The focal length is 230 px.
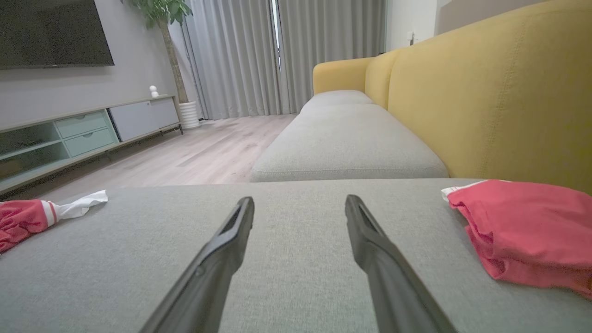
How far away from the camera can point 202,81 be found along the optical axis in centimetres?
367.1

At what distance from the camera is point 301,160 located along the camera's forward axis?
25.53 inches

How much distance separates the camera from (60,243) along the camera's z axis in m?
0.331

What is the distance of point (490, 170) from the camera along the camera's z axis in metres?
0.509

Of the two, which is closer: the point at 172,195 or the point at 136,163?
the point at 172,195

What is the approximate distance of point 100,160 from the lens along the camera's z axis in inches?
87.81

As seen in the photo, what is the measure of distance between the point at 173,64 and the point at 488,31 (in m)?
3.436

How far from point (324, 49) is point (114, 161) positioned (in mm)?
2957

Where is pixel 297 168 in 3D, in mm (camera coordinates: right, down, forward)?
(2, -47, 633)

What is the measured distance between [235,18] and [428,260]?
402.8 centimetres

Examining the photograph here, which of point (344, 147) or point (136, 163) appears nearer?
point (344, 147)

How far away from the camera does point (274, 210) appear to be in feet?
1.152

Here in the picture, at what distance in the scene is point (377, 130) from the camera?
2.665 feet

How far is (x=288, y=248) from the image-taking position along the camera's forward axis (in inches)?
10.68

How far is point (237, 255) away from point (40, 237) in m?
0.493

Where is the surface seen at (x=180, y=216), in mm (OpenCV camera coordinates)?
(-186, 51, 364)

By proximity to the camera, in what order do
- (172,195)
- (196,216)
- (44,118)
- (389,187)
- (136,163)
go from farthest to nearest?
(136,163)
(44,118)
(172,195)
(389,187)
(196,216)

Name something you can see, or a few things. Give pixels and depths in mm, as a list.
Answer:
- low cabinet [88,129]: 1824 mm
